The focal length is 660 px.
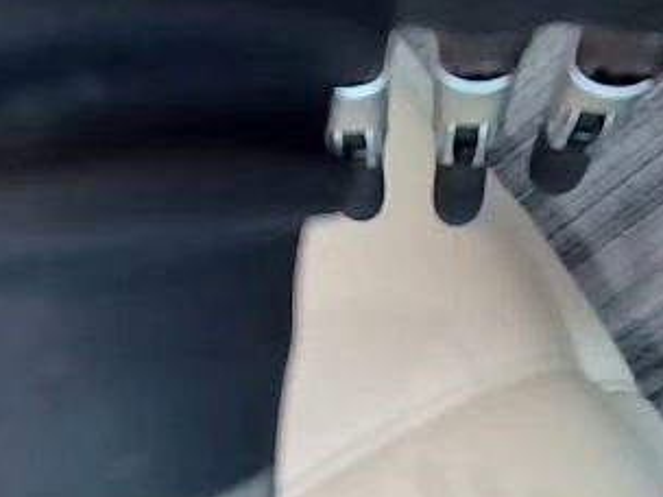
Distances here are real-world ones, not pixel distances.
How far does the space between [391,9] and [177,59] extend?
2.3cm

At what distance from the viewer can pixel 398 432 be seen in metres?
0.263

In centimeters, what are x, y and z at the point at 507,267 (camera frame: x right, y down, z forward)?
(8.1, 0.9, 29.9)

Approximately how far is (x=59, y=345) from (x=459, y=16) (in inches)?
2.05

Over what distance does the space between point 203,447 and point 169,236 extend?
0.054 ft

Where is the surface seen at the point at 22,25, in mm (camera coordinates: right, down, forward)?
(-18, -13, 41)

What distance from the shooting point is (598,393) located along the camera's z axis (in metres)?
0.279

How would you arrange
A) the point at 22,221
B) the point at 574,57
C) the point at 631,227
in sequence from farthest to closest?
the point at 631,227
the point at 574,57
the point at 22,221

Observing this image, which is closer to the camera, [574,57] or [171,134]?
[171,134]

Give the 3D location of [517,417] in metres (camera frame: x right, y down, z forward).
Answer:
(0.077, 0.069, 0.258)

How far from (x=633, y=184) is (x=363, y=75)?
607mm

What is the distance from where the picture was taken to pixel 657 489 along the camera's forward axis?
0.253 metres

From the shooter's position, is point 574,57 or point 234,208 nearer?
point 234,208

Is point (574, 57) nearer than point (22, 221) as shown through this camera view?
No

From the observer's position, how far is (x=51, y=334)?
0.044m

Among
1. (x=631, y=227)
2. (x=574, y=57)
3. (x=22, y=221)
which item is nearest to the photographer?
(x=22, y=221)

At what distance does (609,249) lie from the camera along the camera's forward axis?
0.598 m

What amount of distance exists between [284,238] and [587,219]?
0.613 m

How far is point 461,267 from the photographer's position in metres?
0.293

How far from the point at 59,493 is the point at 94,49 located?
0.031 metres

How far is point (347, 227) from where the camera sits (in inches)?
12.04

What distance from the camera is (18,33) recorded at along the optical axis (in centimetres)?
4.1

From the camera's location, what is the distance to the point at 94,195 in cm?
4.3
